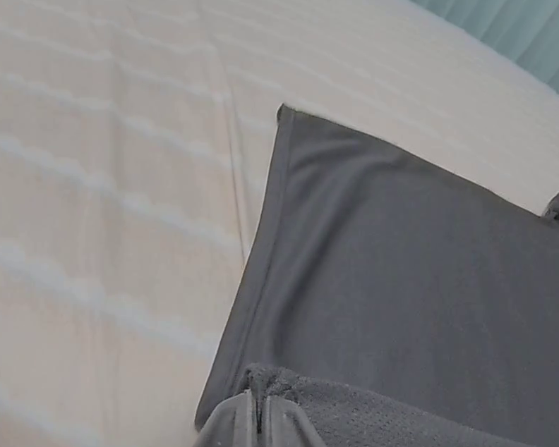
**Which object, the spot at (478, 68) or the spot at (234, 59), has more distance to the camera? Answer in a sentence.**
The spot at (478, 68) is farther.

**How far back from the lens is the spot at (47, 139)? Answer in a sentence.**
That's 24.7 centimetres.

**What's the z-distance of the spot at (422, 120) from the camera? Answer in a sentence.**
It's 49.1 centimetres away.

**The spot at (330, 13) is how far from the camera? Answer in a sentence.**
It's 65.5 centimetres away.

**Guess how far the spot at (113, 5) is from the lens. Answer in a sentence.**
It's roughly 41.1 centimetres from the lens.

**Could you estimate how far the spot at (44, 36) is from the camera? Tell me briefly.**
Around 32.8 centimetres.

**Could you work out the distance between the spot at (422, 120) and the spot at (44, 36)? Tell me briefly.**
49.1 centimetres or so.

